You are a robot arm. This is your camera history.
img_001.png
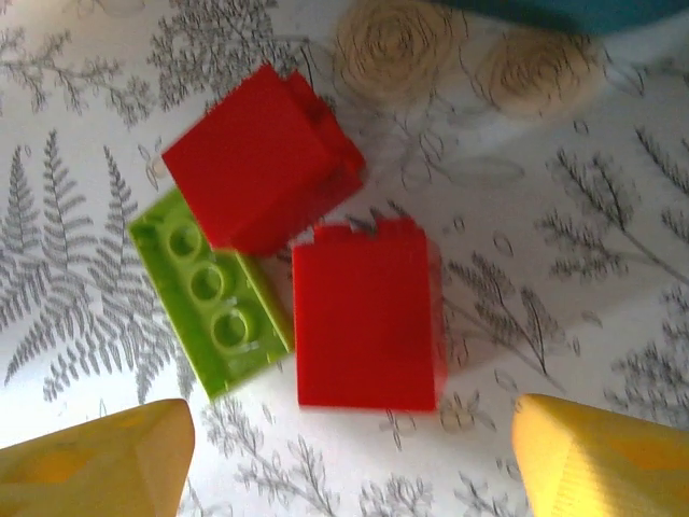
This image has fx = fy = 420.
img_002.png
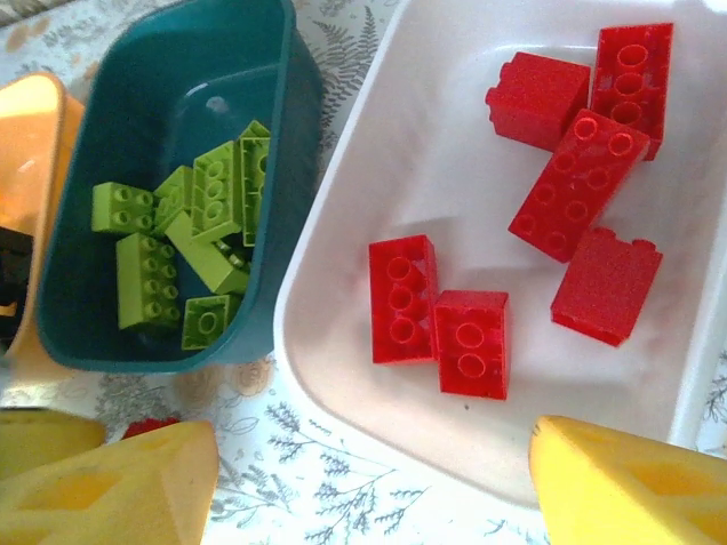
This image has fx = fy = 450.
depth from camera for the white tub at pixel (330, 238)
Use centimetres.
22.0
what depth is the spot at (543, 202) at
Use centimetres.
20.6
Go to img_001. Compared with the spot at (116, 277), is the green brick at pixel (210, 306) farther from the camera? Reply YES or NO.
NO
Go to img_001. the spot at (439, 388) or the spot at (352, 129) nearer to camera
spot at (439, 388)
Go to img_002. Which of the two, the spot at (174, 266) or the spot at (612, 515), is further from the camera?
spot at (174, 266)
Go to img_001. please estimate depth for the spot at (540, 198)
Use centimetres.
11.3
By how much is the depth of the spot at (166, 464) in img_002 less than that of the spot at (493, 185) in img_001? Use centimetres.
4.3
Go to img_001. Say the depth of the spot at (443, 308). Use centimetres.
11.6
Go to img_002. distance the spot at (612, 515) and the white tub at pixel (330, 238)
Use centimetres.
17.2
